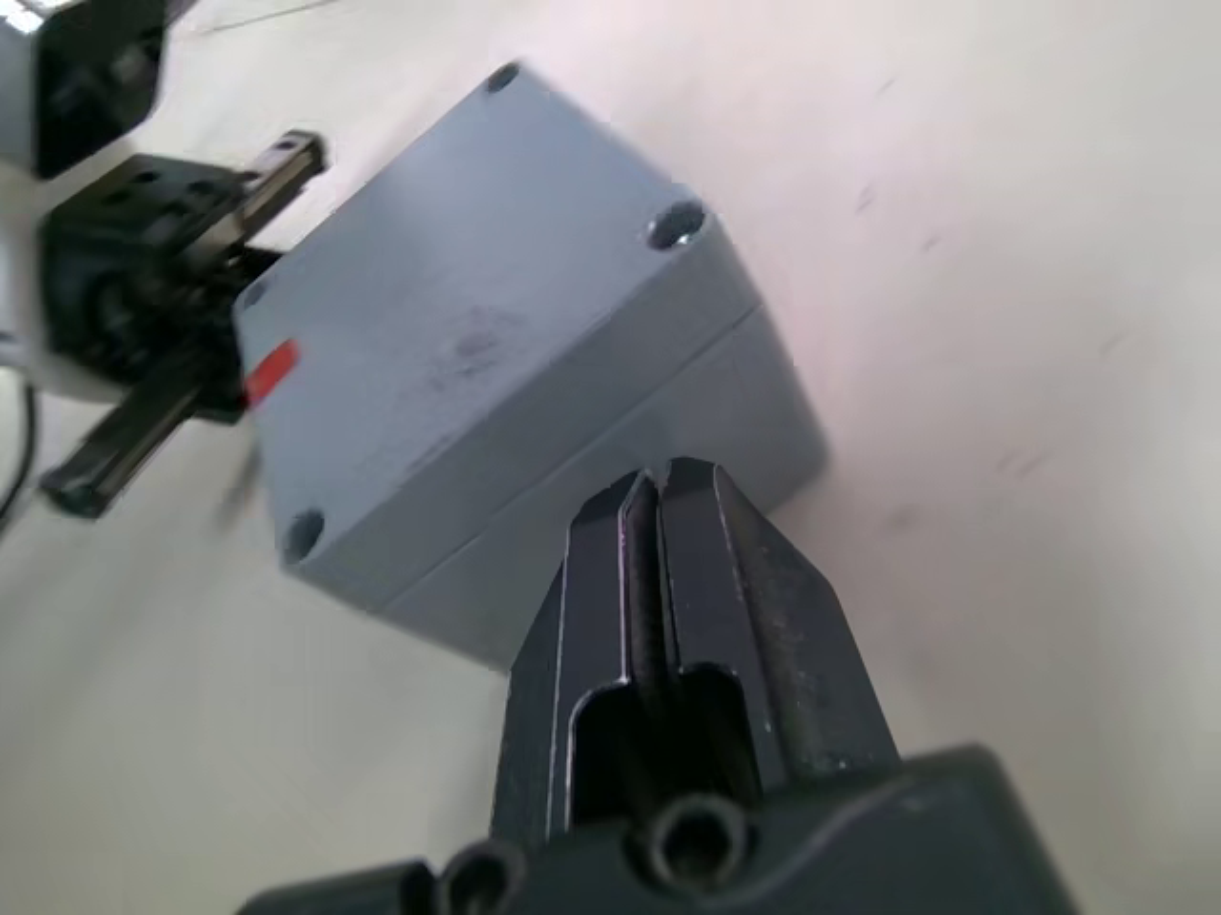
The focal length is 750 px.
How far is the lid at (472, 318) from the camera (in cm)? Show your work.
Physical span ~ 6.6 cm
Opposite edges: (271, 488), (650, 168)
Span in pixels = sqrt((650 - 271)**2 + (488 - 168)**2) = 496 px
Distance = focal length * physical span / span in pixels = 750 * 6.6 / 496 = 10.0 cm
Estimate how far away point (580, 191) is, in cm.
10.2
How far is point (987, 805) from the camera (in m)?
0.046
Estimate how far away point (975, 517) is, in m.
0.114
